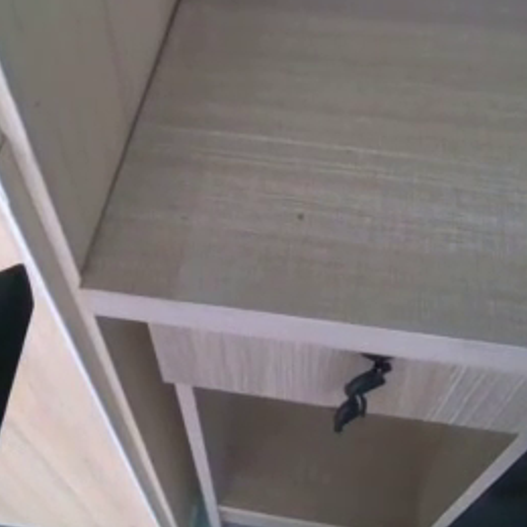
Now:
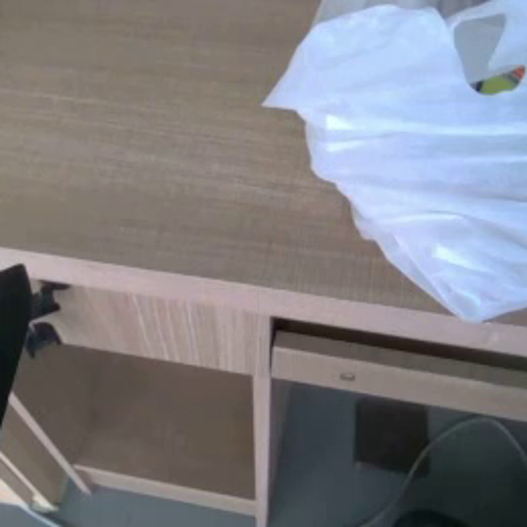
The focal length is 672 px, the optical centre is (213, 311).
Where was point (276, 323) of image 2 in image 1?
out of view
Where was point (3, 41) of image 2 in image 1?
[275, 86]
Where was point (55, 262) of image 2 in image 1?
[425, 341]
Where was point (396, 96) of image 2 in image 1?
out of view
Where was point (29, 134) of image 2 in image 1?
[347, 193]
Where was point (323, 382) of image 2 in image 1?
out of view
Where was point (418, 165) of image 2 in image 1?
out of view
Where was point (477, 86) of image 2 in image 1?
out of view
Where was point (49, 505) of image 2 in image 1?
out of view
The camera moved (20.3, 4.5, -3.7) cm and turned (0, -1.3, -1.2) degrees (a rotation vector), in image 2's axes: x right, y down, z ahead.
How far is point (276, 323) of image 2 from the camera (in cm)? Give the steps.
In image 1: out of view, so can't triangulate
Depth ≈ 43.3 cm
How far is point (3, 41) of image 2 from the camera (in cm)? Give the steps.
In image 1: (275, 86)
Lens distortion: small
With the camera's turn undone = (275, 86) rotated by (0, 1.3, 1.2) degrees = (295, 87)
Shift in x = 295 - 3 = 292 px
Pixels from centre = 295 - 213 = 82 px
Depth = (focal length × move right - pixels from centre × move ahead) / shift = (672 × 20.3 - 82 × (-3.7)) / 292 = (13641.6 - (-303.4)) / 292 = 13945 / 292 = 47.8 cm
